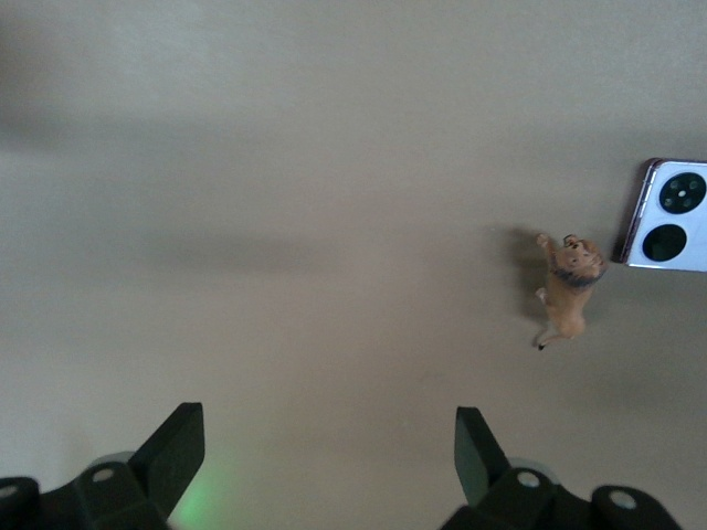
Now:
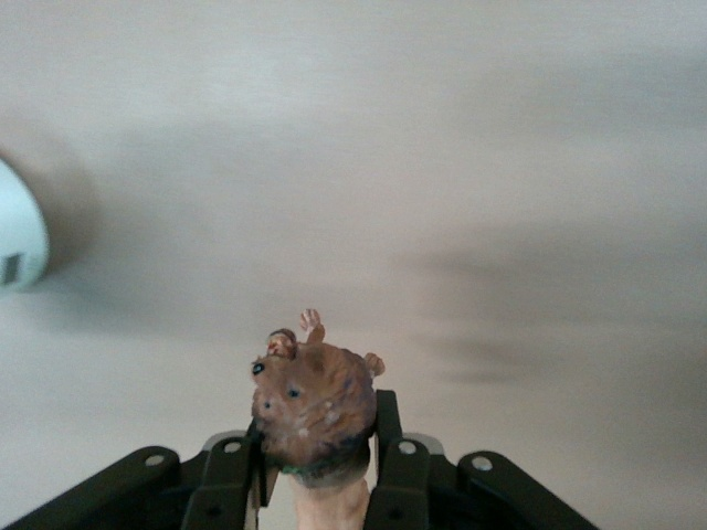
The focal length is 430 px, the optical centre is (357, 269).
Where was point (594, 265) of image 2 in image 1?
[371, 111]
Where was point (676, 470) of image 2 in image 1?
[428, 278]
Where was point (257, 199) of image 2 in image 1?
[136, 39]
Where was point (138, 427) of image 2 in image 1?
[26, 248]
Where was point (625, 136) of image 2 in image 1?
[386, 15]
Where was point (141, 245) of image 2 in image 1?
[36, 71]
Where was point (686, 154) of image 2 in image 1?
[422, 32]
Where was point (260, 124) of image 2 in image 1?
out of view
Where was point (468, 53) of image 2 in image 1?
out of view
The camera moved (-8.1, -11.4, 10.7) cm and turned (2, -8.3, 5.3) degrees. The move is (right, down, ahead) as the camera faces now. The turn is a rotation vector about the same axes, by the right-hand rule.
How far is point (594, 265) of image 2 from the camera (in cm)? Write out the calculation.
Same point in image 1: (371, 111)
Lens distortion: small
Without the rotation = (371, 111) rotated by (-2, 8.3, -5.3) degrees = (419, 122)
Disparity in x = 419 − 594 = -175 px
Pixels from centre = 419 − 357 = 62 px
Depth = (focal length × move right − pixels from centre × move ahead) ÷ disparity = (430 × (-8.1) − 62 × 10.7) ÷ (-175) = (-3483 − 663.4) ÷ (-175) = -4146.4 ÷ (-175) = 23.7 cm
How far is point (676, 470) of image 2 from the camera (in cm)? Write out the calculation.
Same point in image 1: (428, 278)
Lens distortion: small
Without the rotation = (428, 278) rotated by (-2, 8.3, -5.3) degrees = (495, 284)
Disparity in y = 284 − 470 = -186 px
Pixels from centre = 284 − 269 = 15 px
Depth = (focal length × move down − pixels from centre × move ahead) ÷ disparity = (430 × (-11.4) − 15 × 10.7) ÷ (-186) = (-4902 − 160.5) ÷ (-186) = -5062.5 ÷ (-186) = 27.2 cm
